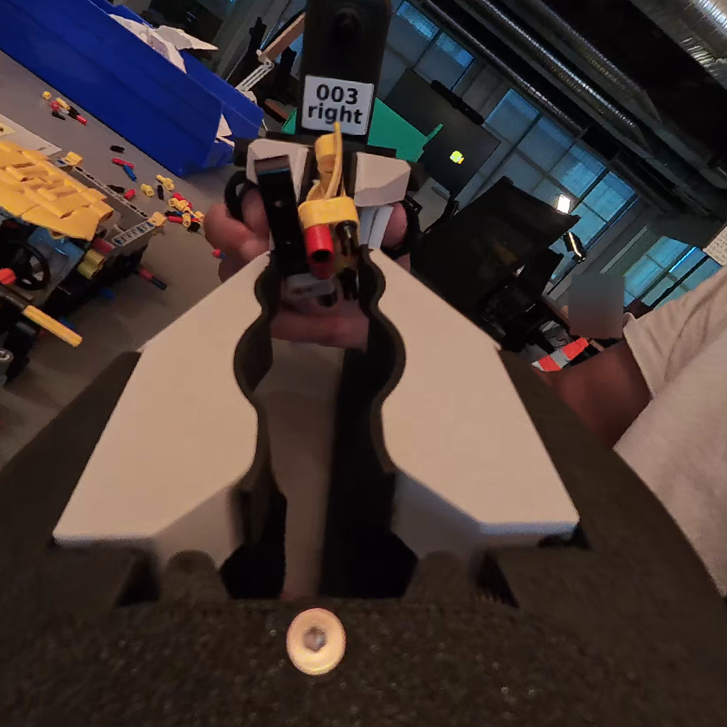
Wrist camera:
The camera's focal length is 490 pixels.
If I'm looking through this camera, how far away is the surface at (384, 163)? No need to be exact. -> Roughly 0.18 m
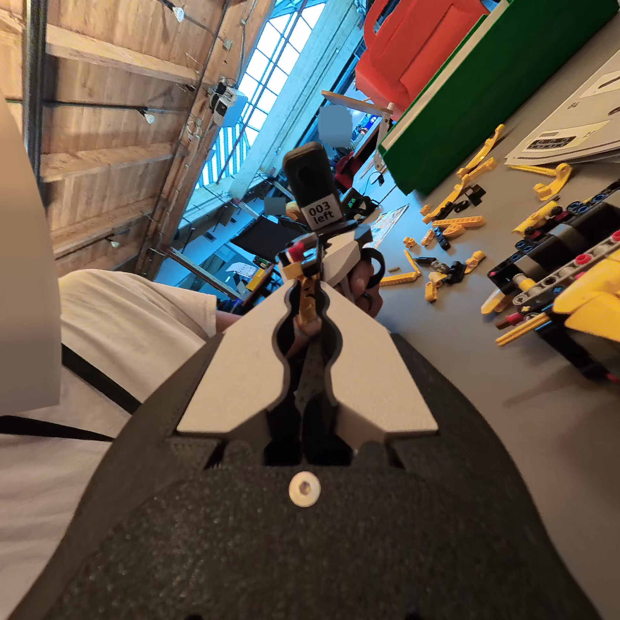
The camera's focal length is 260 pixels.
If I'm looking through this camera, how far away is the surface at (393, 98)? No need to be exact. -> Roughly 0.82 m
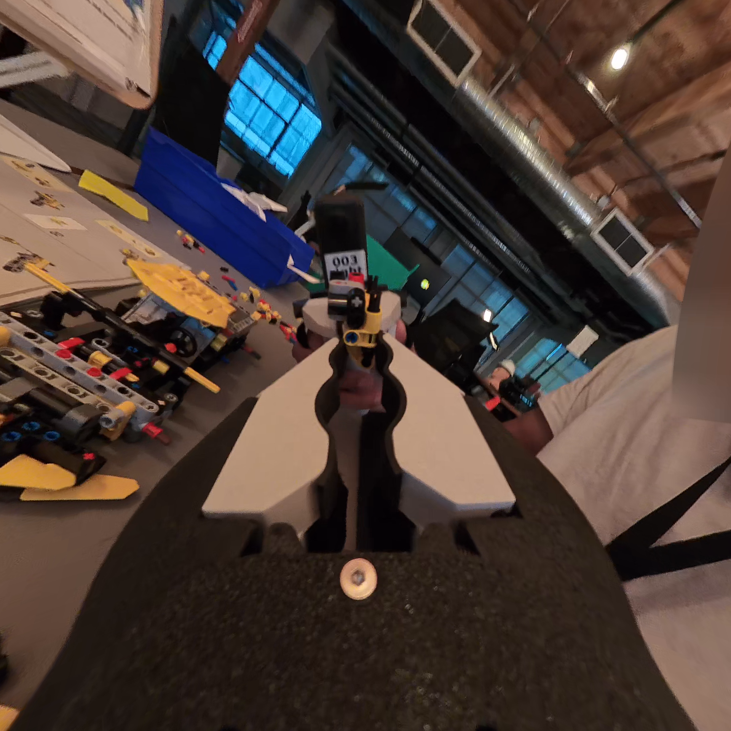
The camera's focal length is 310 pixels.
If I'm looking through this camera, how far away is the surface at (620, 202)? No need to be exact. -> Roughly 3.81 m
